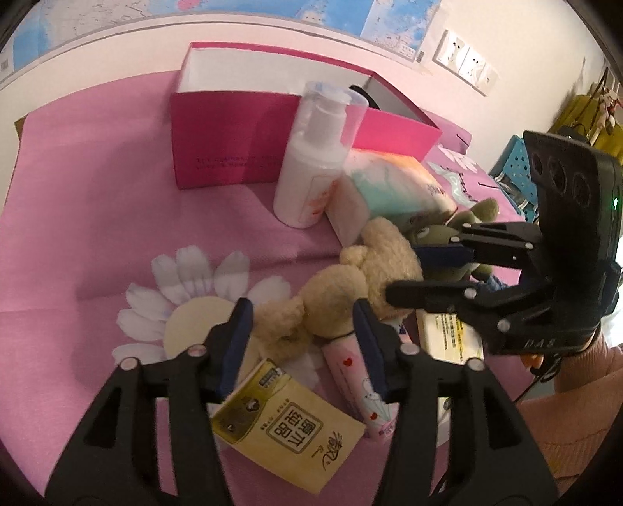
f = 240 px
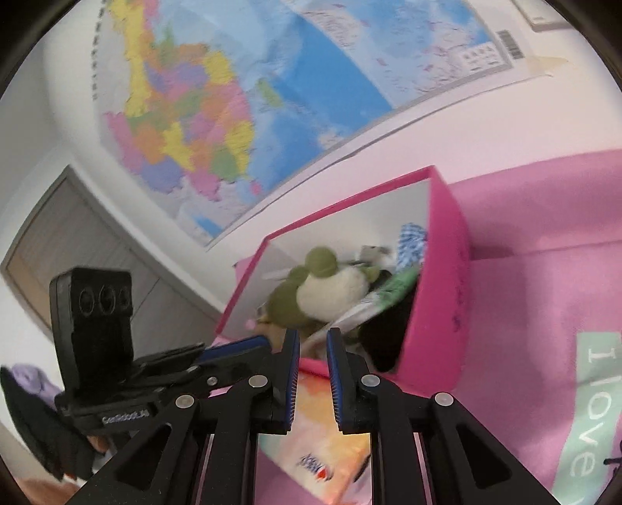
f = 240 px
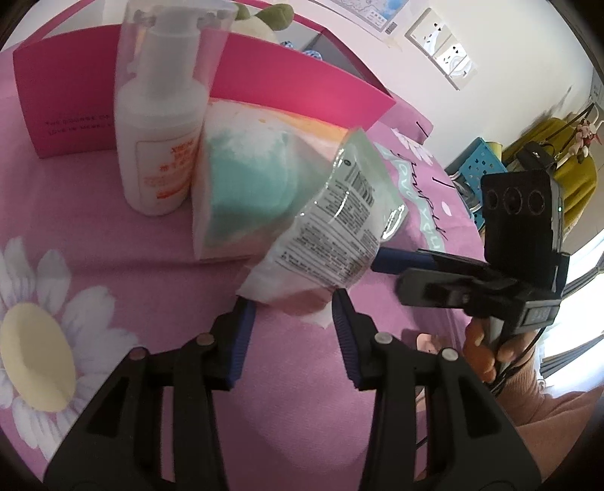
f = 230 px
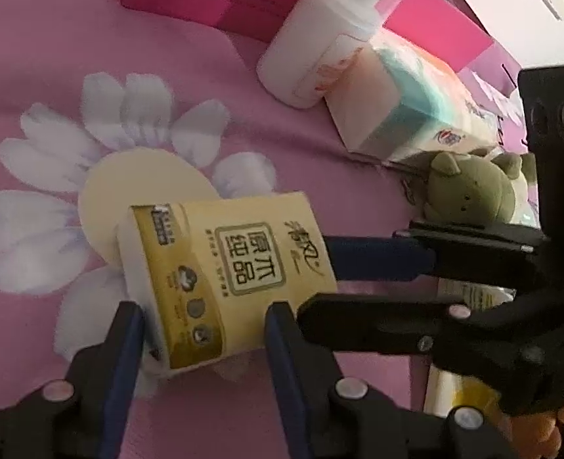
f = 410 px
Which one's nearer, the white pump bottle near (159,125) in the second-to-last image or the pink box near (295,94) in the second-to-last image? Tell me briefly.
The closer one is the white pump bottle.

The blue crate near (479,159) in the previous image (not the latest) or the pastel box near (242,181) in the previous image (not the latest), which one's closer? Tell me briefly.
The closer one is the pastel box.

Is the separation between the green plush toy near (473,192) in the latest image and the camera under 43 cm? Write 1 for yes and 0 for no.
1

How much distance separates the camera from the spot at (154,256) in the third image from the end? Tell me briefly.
Roughly 127.1 cm from the viewpoint.

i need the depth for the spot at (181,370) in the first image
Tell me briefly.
Depth: 6.5 cm.

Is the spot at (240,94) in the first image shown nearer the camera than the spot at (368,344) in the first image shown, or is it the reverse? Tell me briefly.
Should be the spot at (368,344) in the first image shown.

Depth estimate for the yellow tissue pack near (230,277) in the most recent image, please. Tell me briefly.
That's 12.7 cm.

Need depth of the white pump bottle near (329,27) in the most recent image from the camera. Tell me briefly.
Estimated at 18.8 cm.

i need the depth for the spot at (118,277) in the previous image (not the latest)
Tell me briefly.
It's 9.4 cm away.

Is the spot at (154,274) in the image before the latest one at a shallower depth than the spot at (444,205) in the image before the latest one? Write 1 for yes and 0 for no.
1

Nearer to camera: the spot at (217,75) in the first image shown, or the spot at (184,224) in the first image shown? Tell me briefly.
Closer: the spot at (184,224) in the first image shown

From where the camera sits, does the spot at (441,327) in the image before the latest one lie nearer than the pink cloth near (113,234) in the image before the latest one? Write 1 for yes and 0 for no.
0

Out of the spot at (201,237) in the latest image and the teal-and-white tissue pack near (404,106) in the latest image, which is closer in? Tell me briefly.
The closer one is the spot at (201,237) in the latest image.

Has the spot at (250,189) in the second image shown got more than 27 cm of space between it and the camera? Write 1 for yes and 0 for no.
1

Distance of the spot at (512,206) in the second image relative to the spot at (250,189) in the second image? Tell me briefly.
It comes to 39.3 cm.

